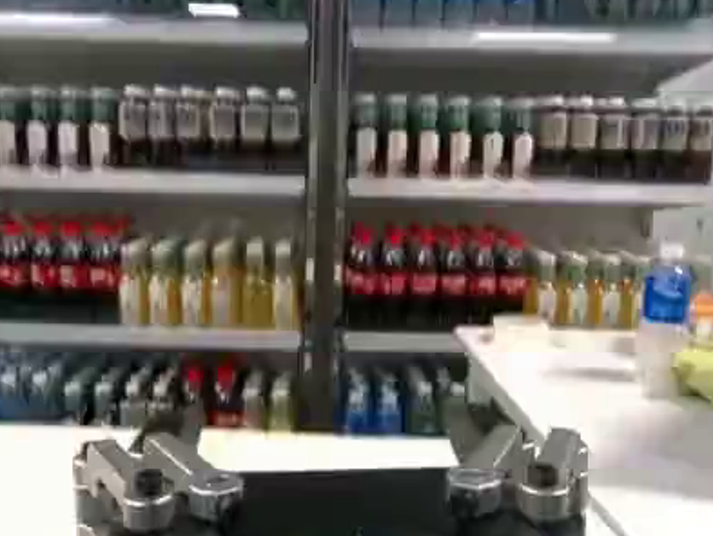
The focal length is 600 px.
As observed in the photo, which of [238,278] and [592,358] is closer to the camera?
[592,358]

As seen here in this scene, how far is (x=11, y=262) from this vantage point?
1.368 m

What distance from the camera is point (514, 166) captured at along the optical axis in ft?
4.790

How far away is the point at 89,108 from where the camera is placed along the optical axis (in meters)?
1.402

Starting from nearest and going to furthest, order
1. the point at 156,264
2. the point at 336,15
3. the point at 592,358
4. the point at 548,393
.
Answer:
the point at 548,393 < the point at 592,358 < the point at 336,15 < the point at 156,264

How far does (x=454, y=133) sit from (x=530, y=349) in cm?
58.1

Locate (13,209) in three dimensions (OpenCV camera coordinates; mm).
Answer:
(-983, -167, 1651)

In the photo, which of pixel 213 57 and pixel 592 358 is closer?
pixel 592 358

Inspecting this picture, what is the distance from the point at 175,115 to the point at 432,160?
2.026 ft

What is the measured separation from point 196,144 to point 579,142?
2.968 ft

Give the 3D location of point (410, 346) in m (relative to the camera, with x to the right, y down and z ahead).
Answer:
(0.123, 0.181, 1.401)

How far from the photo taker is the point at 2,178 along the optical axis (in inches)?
52.80

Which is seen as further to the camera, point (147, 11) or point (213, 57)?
point (213, 57)

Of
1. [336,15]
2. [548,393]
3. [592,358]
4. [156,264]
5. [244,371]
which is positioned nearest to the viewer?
[548,393]

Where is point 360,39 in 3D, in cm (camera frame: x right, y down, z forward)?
(0.5, -52.3, 140.1)

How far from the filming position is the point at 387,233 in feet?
4.945

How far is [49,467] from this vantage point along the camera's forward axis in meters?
0.549

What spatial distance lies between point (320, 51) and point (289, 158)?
0.281 m

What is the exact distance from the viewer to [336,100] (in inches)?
50.25

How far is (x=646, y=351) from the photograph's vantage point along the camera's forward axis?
36.43 inches

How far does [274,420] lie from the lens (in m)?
1.438

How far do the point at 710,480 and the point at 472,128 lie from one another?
3.335 ft

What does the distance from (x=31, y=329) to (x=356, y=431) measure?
80.0 cm
